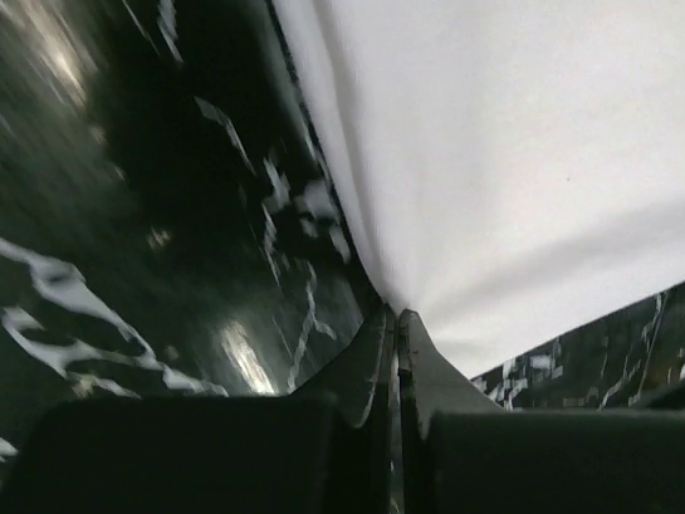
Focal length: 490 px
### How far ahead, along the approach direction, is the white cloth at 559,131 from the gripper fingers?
0.041m

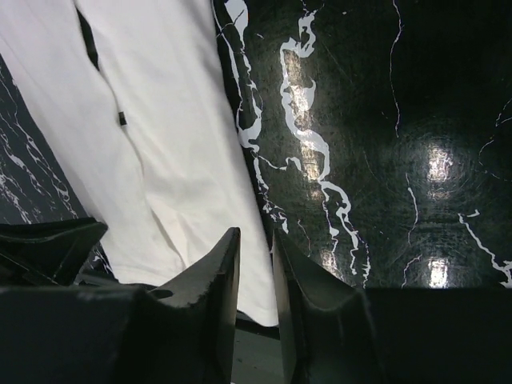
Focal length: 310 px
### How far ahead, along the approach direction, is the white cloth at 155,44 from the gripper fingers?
0.131m

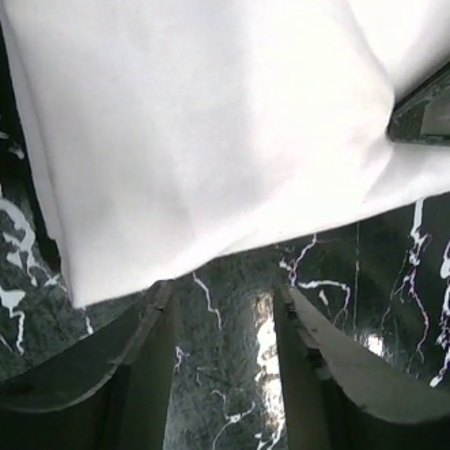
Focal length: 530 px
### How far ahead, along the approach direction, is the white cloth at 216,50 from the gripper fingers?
0.065m

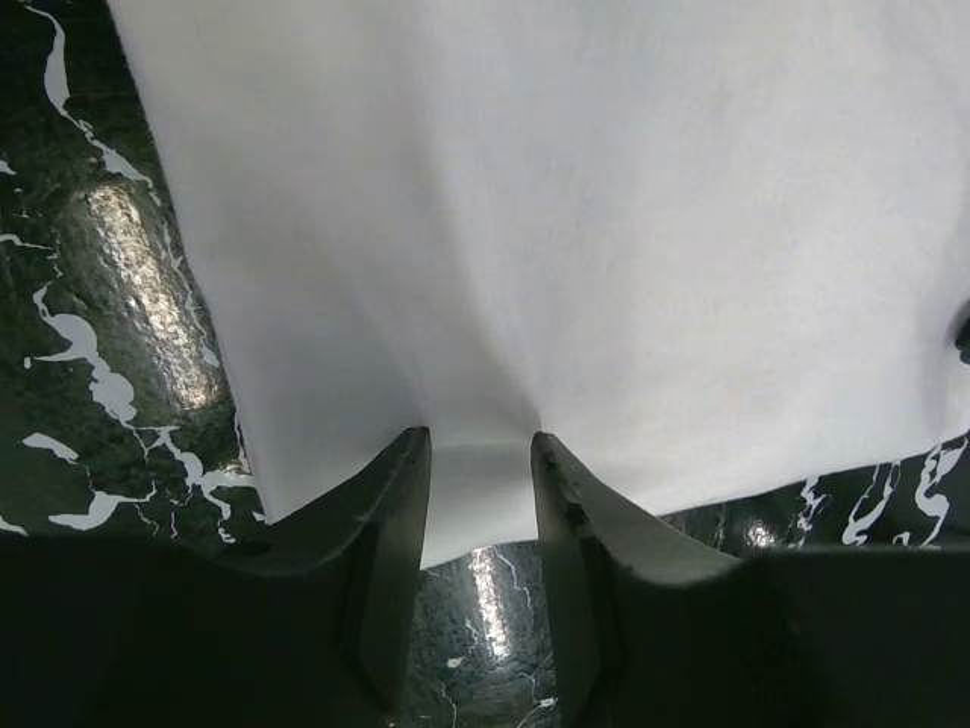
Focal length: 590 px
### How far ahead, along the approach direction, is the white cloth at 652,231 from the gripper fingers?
0.040m

